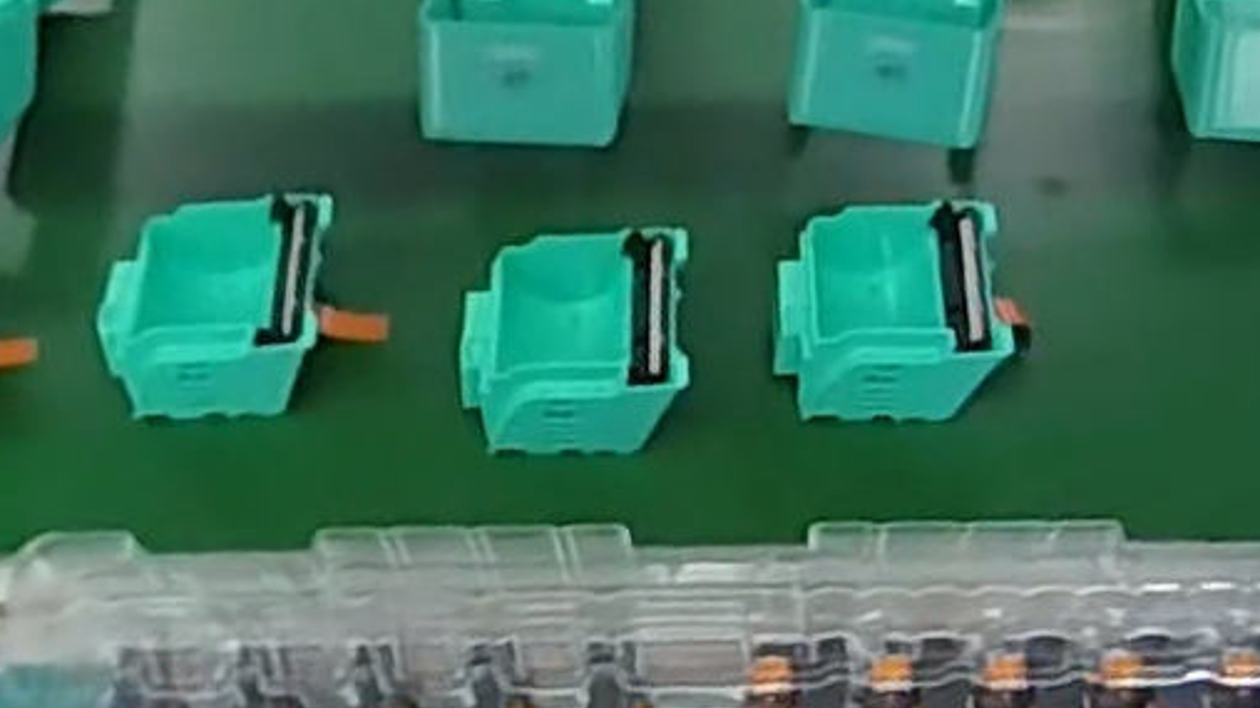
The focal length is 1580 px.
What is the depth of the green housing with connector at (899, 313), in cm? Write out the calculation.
Endpoints: (773, 321), (1024, 322)
Real size ≈ 9.4 cm
Size in pixels = √((1024 − 773)² + (322 − 321)²) = 251 px
Depth = focal length × real size / size in pixels = 1580 × 9.4 / 251 = 59.2 cm
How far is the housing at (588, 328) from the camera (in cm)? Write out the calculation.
Endpoints: (458, 356), (688, 356)
Real size ≈ 8.4 cm
Size in pixels = 688 − 458 = 230 px
Depth = focal length × real size / size in pixels = 1580 × 8.4 / 230 = 57.7 cm
